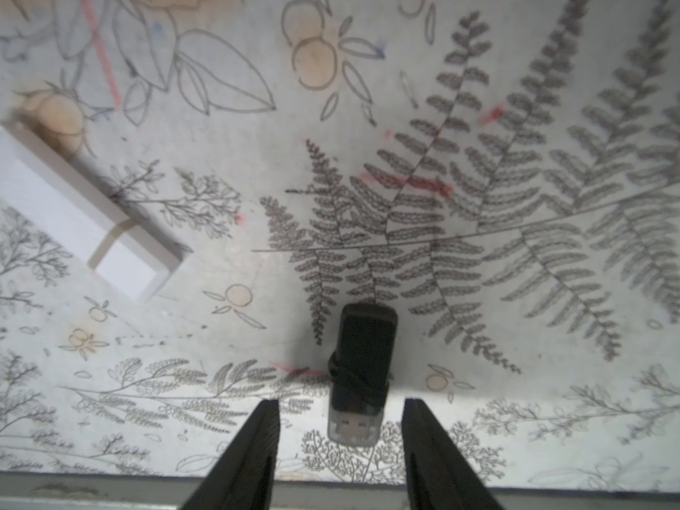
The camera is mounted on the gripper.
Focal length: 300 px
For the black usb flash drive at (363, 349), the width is 0.020 m.
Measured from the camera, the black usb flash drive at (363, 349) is 0.093 m away.
